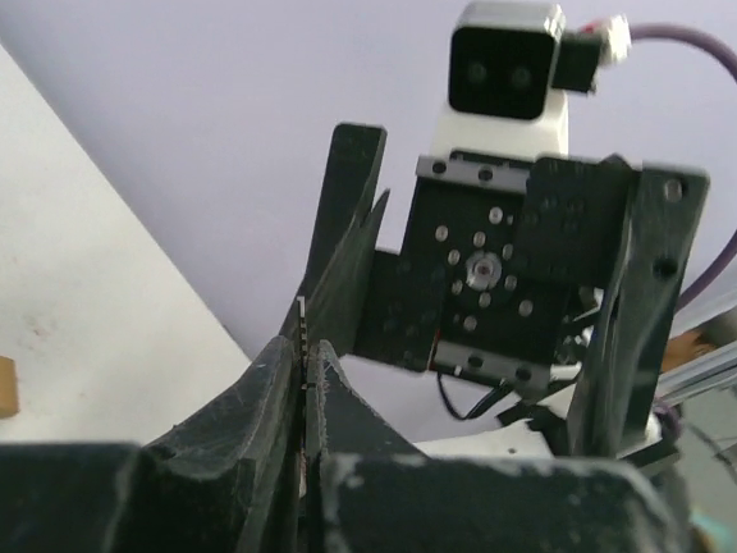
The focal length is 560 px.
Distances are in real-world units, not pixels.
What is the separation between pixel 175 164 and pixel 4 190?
244mm

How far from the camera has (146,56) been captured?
26.85 inches

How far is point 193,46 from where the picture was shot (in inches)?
26.64

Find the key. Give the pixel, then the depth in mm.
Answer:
(301, 324), 173 mm

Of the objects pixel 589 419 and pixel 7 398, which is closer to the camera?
pixel 589 419

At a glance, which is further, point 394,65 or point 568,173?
point 394,65

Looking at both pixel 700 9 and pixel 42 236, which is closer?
pixel 42 236

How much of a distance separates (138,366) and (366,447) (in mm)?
533

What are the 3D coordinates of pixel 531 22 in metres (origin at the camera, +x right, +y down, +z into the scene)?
(0.063, -0.099, 0.222)

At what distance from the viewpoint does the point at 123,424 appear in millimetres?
493

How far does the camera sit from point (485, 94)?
0.245 meters

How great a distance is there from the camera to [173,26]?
66.9 cm

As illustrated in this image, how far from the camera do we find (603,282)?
224 millimetres

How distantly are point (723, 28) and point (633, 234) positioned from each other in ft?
2.090

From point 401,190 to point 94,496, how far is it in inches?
27.86

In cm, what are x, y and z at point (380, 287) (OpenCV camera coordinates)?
(0.5, 0.5, 24.6)

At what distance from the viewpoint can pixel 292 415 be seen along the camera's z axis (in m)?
0.113

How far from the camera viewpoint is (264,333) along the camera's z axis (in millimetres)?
802
